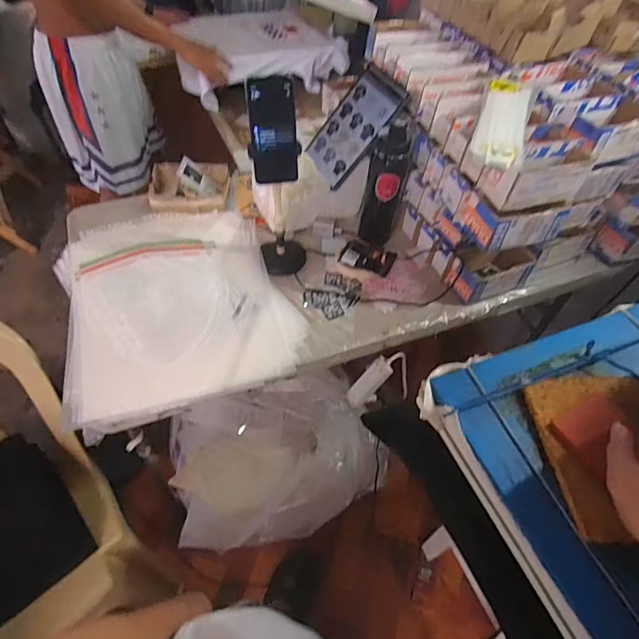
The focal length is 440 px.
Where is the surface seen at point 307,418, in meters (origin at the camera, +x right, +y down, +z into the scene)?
(-0.031, 0.250, 1.116)

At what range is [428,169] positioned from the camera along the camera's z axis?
918 millimetres

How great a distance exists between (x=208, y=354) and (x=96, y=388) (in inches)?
7.72

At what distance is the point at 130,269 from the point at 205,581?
3.062 feet

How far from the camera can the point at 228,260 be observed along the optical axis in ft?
3.237

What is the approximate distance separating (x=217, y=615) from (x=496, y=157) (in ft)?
2.413

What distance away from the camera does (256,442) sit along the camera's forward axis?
1.125 m

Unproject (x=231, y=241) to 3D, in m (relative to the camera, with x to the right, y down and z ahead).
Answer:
(-0.208, -0.185, 1.050)

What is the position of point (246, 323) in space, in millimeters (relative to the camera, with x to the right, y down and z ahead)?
(-143, 9, 873)

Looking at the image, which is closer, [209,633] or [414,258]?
[209,633]

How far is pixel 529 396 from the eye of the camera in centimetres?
50.1

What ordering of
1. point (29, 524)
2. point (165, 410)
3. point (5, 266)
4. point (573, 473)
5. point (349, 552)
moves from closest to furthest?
point (573, 473), point (165, 410), point (29, 524), point (349, 552), point (5, 266)

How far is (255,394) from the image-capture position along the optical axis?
121.4cm

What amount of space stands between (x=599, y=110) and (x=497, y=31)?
10.81 inches

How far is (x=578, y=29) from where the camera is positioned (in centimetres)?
95.0

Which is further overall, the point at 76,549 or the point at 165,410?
the point at 76,549

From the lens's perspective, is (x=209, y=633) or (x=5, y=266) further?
(x=5, y=266)

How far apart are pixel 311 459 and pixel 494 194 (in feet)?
2.334

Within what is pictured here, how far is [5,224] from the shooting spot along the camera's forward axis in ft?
7.033

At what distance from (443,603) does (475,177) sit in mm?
1162

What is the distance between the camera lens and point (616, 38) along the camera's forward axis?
0.980 meters

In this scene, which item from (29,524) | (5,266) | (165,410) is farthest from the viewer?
(5,266)

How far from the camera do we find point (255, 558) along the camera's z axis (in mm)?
1330
